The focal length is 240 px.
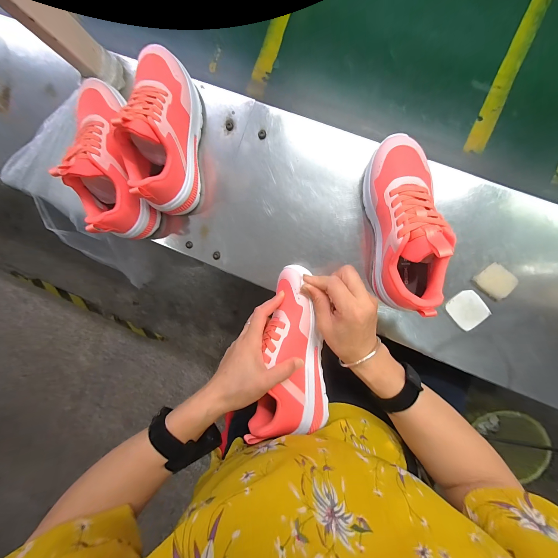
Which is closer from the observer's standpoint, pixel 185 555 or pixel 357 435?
pixel 185 555

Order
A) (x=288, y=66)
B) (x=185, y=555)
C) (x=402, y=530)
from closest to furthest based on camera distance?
1. (x=185, y=555)
2. (x=402, y=530)
3. (x=288, y=66)

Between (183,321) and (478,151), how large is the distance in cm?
116.5

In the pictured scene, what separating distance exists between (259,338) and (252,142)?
0.302 m

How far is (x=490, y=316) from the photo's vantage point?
359mm

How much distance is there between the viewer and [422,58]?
366 mm

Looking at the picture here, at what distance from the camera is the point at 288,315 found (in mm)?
321

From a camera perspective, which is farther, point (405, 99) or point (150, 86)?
point (405, 99)

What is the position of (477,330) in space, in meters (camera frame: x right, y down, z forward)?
(0.297, 0.077, 0.365)

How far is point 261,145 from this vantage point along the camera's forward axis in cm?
38.4

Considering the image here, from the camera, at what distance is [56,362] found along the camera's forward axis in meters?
1.264

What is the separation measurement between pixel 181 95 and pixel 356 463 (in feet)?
1.658

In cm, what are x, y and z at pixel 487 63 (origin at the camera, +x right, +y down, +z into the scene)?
(30.6, -31.5, 35.8)

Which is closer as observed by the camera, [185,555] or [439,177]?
[185,555]

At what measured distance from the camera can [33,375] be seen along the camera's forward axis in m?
1.209

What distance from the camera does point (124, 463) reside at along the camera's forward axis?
0.255m

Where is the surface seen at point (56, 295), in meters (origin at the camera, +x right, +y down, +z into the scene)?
(-1.083, 0.081, 1.192)

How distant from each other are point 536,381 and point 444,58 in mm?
503

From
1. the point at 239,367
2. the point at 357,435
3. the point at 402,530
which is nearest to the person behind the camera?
the point at 402,530

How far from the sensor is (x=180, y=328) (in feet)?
3.860

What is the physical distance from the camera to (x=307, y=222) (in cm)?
38.2

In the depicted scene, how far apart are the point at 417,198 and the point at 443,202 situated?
0.101m

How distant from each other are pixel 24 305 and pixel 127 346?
548mm
